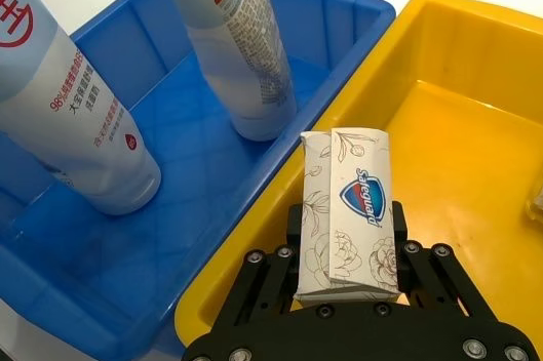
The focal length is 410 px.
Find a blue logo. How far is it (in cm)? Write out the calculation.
Position in the image: (363, 196)
Edges: (349, 183), (384, 209)
Size in pixels = √((384 − 349)² + (209 − 183)²) = 44 px
Real size ≈ 1.7 cm
Depth = focal length × real size ÷ size in pixels = 410 × 1.7 ÷ 44 = 15.8 cm
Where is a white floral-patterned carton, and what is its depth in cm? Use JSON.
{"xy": [347, 261], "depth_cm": 14.3}
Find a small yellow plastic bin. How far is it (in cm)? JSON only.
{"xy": [475, 86], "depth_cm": 27.1}
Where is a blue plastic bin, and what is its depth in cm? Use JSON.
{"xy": [99, 280], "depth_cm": 24.1}
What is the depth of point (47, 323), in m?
0.159
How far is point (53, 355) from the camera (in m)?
0.222
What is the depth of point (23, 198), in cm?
26.5
